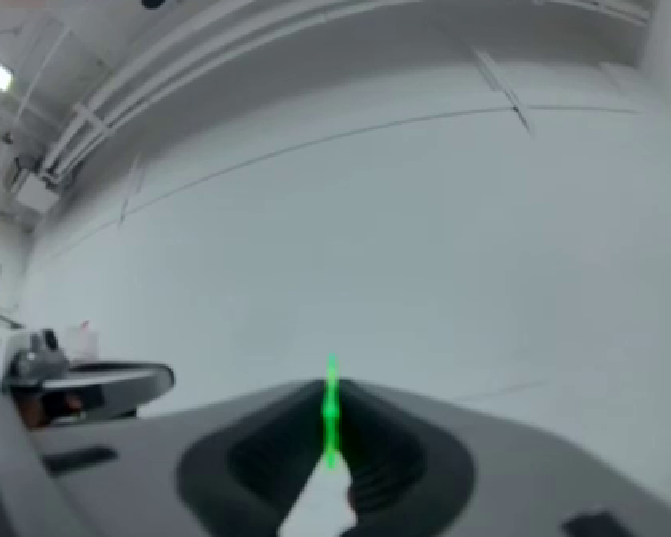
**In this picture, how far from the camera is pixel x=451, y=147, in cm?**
83.7 centimetres, roughly.

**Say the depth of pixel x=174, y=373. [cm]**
91.0 centimetres, roughly.

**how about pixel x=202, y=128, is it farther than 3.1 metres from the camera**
no

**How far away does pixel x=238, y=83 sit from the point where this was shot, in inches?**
54.2 inches from the camera.

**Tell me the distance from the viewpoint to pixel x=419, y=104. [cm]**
It's 92.4 centimetres away.

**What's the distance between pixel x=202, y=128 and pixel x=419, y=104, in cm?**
It's about 133.0 centimetres.

